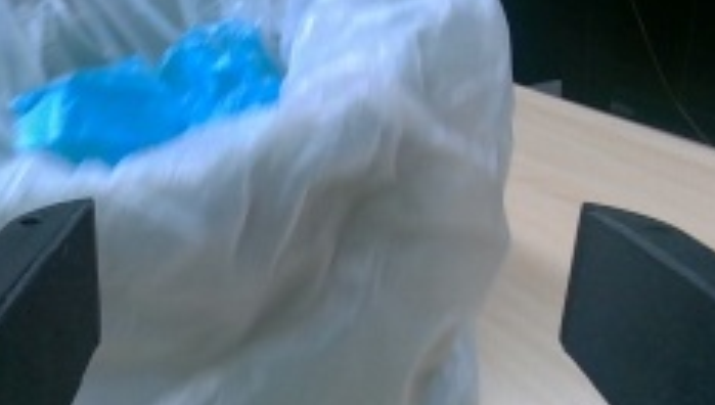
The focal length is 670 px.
What depth would a depth sensor at the camera report for pixel x=16, y=388?
a) 7 cm b) 10 cm

a

Is pixel x=541, y=259 further back in the scene than pixel x=710, y=41?
a) Yes b) No

b

Checking: how far is pixel x=185, y=305 from my camera right now?
a) 35 cm b) 19 cm

b

